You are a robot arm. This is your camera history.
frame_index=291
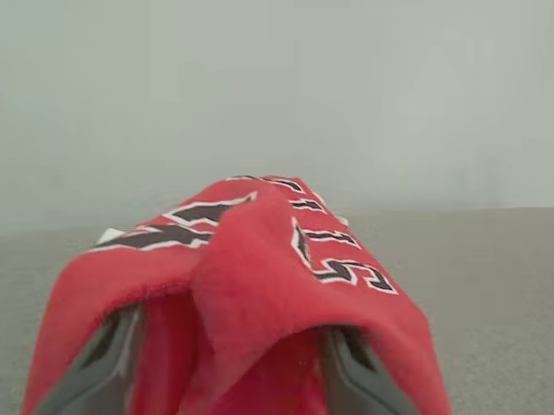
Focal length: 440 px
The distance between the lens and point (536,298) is 0.351 meters.
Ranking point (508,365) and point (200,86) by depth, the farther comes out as point (200,86).
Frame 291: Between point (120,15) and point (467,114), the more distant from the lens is point (467,114).
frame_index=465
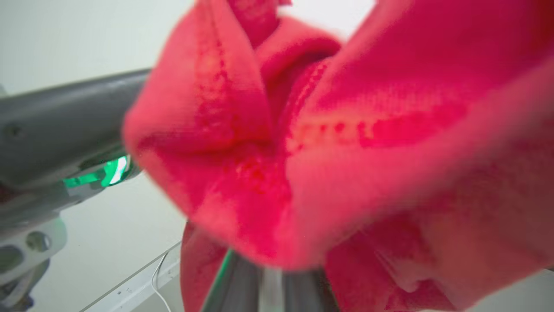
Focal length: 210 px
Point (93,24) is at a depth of 0.481 meters.
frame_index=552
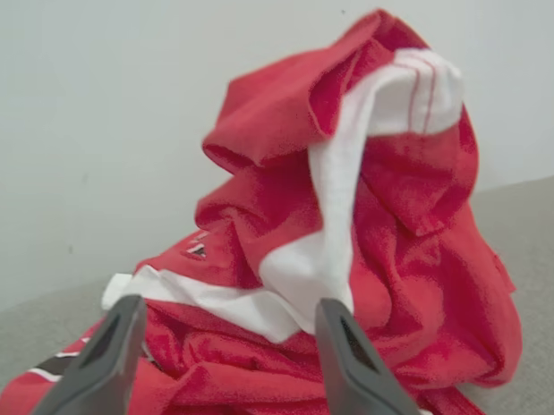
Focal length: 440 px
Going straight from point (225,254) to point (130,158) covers 0.435 meters.
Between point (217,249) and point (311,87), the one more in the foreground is point (311,87).
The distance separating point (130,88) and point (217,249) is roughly 0.423 meters.
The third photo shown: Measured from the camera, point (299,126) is 0.121 meters away.
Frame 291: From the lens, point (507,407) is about 0.236 meters away.
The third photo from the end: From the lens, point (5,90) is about 0.433 meters away.
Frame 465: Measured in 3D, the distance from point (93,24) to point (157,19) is 0.148 meters.
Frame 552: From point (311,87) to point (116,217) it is 0.485 meters.
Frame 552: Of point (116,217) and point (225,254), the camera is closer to point (225,254).
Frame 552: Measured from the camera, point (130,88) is 0.513 meters away.
